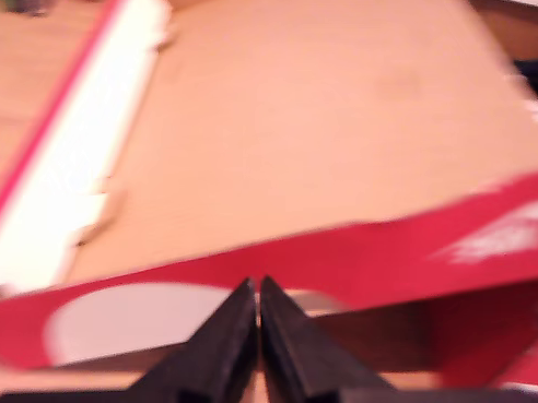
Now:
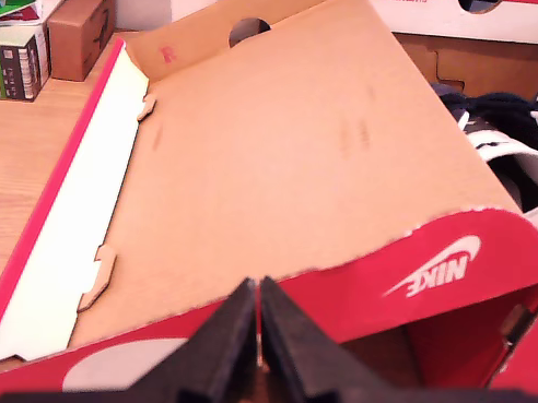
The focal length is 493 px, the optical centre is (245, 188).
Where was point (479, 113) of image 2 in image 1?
[533, 80]
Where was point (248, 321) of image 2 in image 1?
on the gripper
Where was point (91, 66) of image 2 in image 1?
out of view
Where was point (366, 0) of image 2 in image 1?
out of view
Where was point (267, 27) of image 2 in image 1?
out of view
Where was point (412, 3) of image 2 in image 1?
out of view
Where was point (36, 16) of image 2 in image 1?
out of view
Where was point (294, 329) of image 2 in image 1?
on the gripper
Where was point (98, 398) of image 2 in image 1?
on the gripper
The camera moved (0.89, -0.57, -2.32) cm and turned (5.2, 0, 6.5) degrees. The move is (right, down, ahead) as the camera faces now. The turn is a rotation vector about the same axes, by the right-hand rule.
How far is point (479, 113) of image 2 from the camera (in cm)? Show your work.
Same point in image 1: (533, 80)
Lens distortion: small
Without the rotation = (533, 80) rotated by (-5.2, 0, -6.5) degrees = (516, 95)
Parallax in x = 516 - 479 = 37 px
Pixels from centre = 516 - 245 = 271 px
Depth = (focal length * move right - pixels from centre * move ahead) / parallax = (493 * 0.89 - 271 * (-2.32)) / 37 = (438.77 - (-628.72)) / 37 = 1067.49 / 37 = 28.9 cm
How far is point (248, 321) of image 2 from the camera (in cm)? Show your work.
Same point in image 1: it moves with the camera, so can't triangulate
Depth ≈ 10.6 cm
